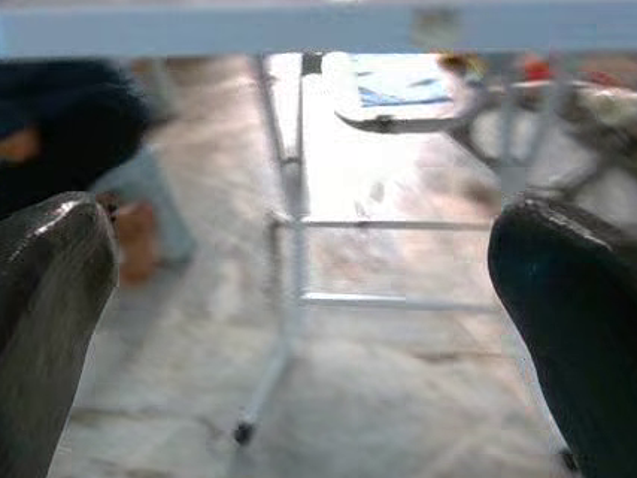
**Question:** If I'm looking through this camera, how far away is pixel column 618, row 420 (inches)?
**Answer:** 3.1 inches

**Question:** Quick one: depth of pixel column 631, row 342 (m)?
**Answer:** 0.073 metres

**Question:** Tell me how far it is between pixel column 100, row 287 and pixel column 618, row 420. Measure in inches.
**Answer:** 2.9 inches

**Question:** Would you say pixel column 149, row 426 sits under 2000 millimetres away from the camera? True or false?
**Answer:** true

